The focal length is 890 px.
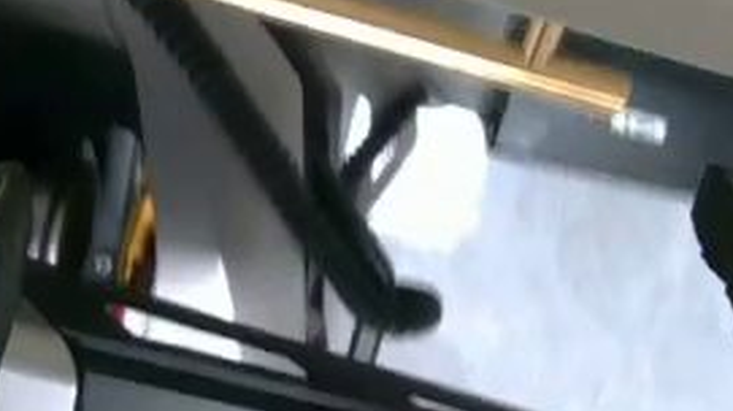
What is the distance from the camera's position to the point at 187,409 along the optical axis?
26.4 centimetres

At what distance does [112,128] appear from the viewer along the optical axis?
511 millimetres

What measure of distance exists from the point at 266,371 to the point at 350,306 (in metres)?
0.252

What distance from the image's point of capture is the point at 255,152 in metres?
0.487

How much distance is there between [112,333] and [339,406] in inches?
2.88

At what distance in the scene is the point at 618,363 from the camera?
33.59 inches

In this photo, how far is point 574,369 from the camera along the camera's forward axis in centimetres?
85.7

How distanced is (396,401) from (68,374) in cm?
10.0

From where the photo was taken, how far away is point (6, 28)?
482 mm

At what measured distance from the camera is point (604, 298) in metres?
0.831

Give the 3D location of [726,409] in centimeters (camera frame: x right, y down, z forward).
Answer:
(34.0, 19.4, 86.0)

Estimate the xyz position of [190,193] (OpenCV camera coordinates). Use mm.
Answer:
(-100, -7, 497)

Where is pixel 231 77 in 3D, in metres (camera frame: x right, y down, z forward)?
(-0.073, -0.069, 0.471)

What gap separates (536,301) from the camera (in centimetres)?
83.3

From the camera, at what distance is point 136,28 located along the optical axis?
45.5cm
